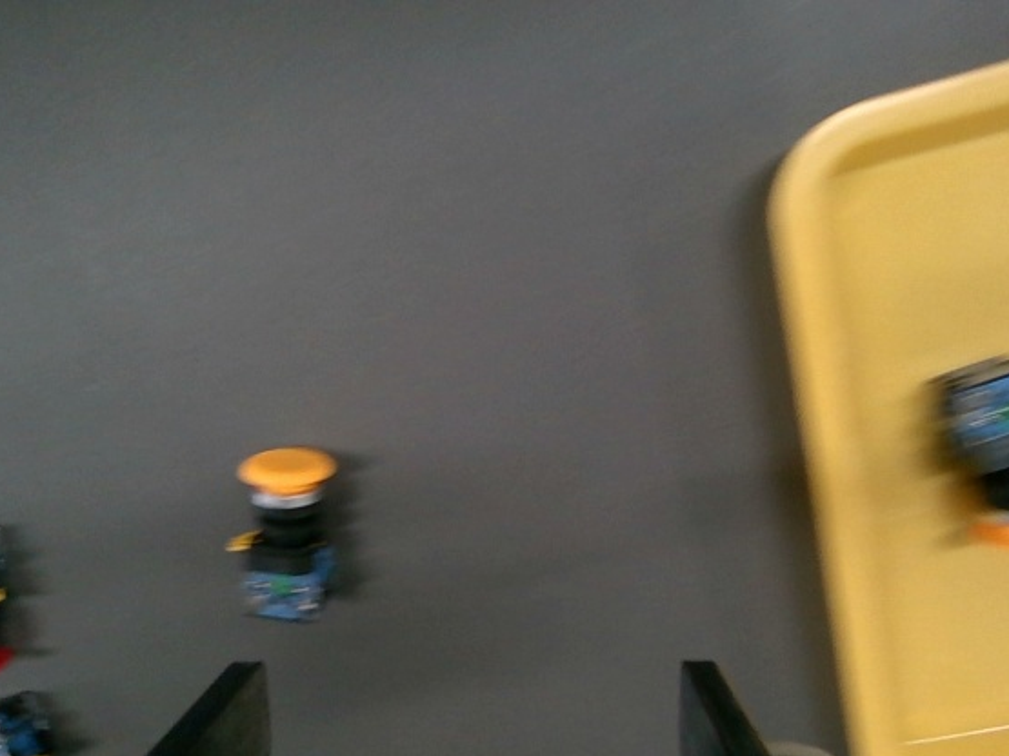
Prompt: which direction does the yellow tray @ (928,209) need to be dragged to reach the yellow-capped button @ (280,471), right or left?
Response: left

Prompt: The yellow-capped button @ (280,471) doesn't move. Which direction in the frame, up or down, does the yellow tray @ (928,209) have to travel to reach it?
Response: down

